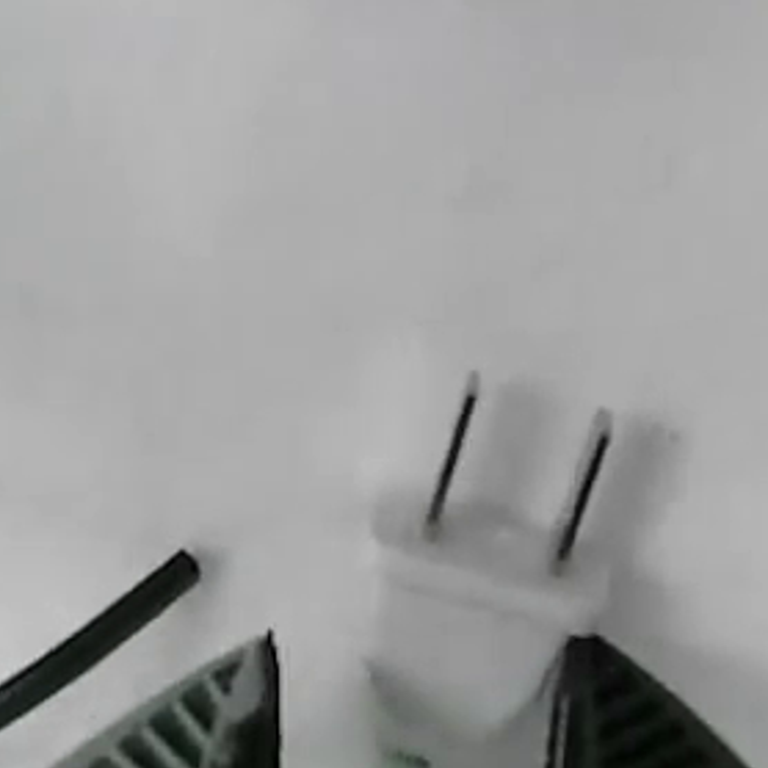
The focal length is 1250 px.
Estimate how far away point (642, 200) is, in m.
0.114
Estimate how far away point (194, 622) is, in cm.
13.9
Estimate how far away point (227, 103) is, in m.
0.114
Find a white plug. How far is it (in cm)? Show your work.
Location: (484, 589)
Edges: (375, 617), (593, 626)
Size in pixels = √((593 - 375)² + (626 - 617)²) = 218 px
Physical size ≈ 2.3 cm
Distance = focal length · physical size / size in pixels = 1250 · 2.3 / 218 = 13.2 cm
